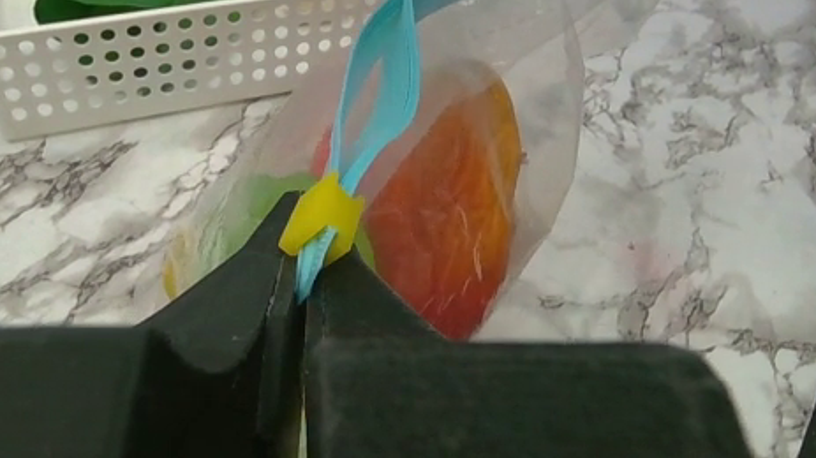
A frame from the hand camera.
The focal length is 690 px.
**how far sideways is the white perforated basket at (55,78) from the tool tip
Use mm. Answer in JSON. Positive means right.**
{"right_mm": -158}

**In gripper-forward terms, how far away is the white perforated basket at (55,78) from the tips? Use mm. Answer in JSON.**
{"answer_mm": 203}

